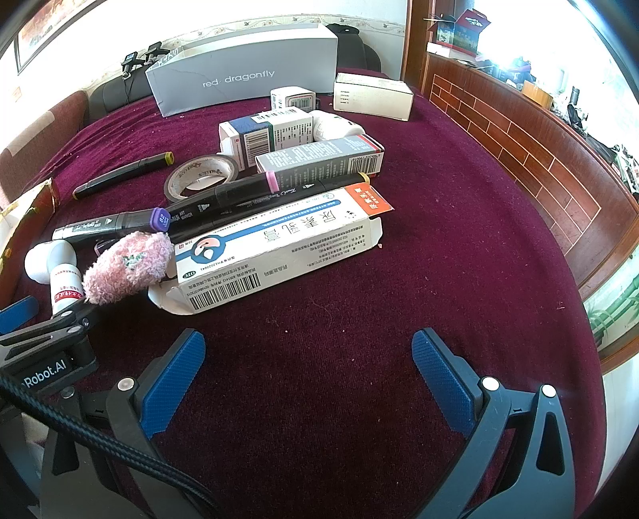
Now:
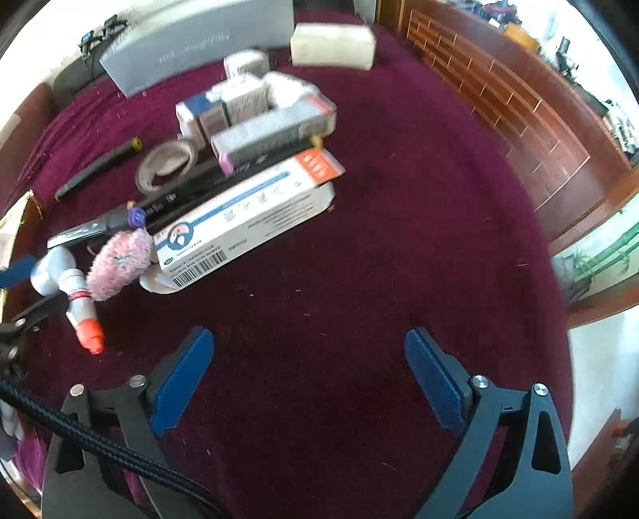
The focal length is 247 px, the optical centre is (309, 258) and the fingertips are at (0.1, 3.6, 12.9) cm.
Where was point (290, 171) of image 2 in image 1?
[340, 200]
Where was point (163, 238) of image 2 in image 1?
[186, 248]
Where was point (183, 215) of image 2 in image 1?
[215, 229]
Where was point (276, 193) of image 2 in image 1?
[326, 219]
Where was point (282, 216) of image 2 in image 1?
[329, 246]
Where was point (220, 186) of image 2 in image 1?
[262, 205]
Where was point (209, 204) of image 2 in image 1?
[248, 221]
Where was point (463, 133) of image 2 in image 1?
[496, 184]
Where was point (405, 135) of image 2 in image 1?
[445, 182]
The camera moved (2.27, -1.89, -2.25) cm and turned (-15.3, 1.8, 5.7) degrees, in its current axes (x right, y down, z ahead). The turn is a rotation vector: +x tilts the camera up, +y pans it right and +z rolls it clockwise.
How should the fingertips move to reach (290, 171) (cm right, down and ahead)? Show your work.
Match in image 1: (340, 200)
Lens distortion: small
With the camera's turn undone = (340, 200) rotated by (15.3, -1.8, -5.7) degrees = (325, 121)
Shift in y = 121 - 171 = -50 px
Pixels from centre = 121 - 258 = -137 px
Depth = (focal length * move down - pixels from centre * move ahead) / shift = (247 * (-1.89) - (-137) * (-2.25)) / (-50) = (-466.83 - 308.25) / (-50) = -775.08 / (-50) = 15.5 cm
Right of the camera ≈ -1.2 cm
Down from the camera ≈ -5.7 cm
Offset = (right, down, depth) - fingertips = (-1.2, -5.7, 15.5) - (0.1, 3.6, 12.9) = (-1.3, -9.3, 2.6) cm
Between the fingers? no
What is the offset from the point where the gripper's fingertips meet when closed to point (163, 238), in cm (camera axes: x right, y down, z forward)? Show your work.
Match in image 1: (186, 248)
Lens distortion: large, but it has little effect on this depth
With the camera's turn undone = (186, 248) rotated by (15.3, -1.8, -5.7) degrees = (167, 193)
Shift in y = 193 - 238 = -45 px
Pixels from centre = 193 - 258 = -65 px
Depth = (focal length * move down - pixels from centre * move ahead) / shift = (247 * (-1.89) - (-65) * (-2.25)) / (-45) = (-466.83 - 146.25) / (-45) = -613.08 / (-45) = 13.6 cm
Right of the camera ≈ -9.2 cm
Down from the camera ≈ -1.3 cm
Offset = (right, down, depth) - fingertips = (-9.2, -1.3, 13.6) - (0.1, 3.6, 12.9) = (-9.3, -4.9, 0.7) cm
Between the fingers? no
